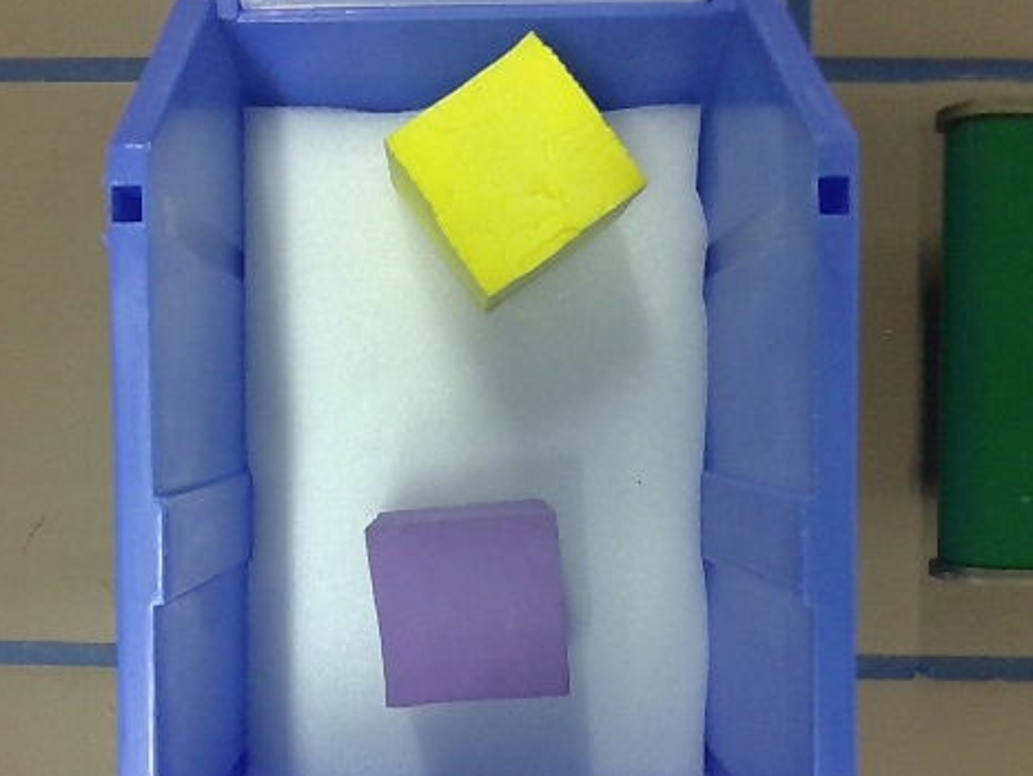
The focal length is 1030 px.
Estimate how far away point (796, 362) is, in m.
0.289
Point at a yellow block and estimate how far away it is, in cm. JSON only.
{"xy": [517, 162], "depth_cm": 32.0}
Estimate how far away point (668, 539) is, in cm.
37.9
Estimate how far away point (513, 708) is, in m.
0.380
